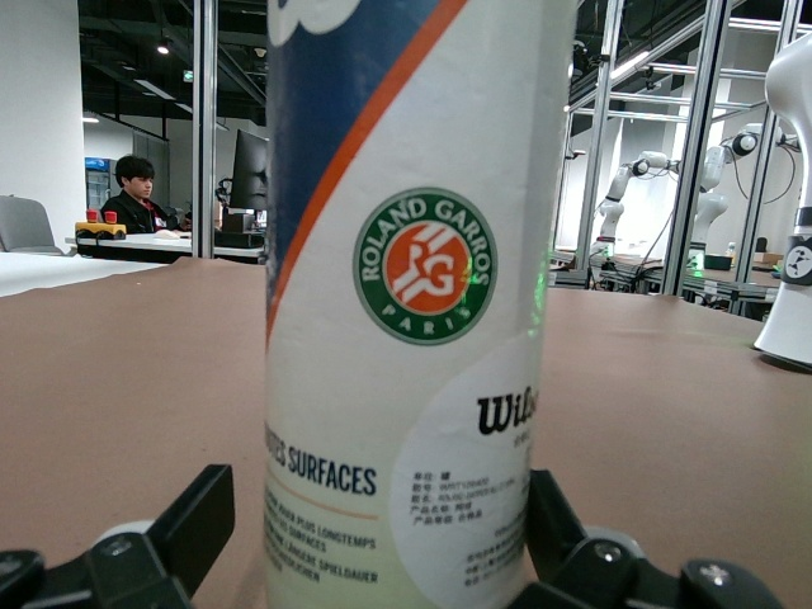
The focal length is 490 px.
Query: whats the distance gripper tips -> the can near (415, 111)
I need it in cm. Format: JSON
Result: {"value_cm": 12.2}
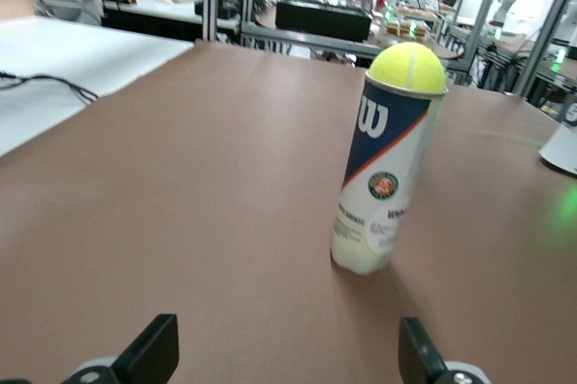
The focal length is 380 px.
Query: whats the distance gripper tips -> the tennis ball
I need it in cm. Format: JSON
Result: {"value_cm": 24.5}
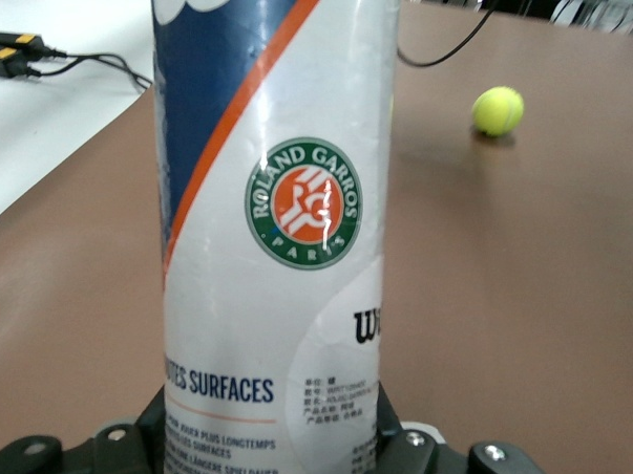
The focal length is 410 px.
Query: whats the distance gripper tips -> the can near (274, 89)
I need it in cm. Format: JSON
Result: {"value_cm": 12.4}
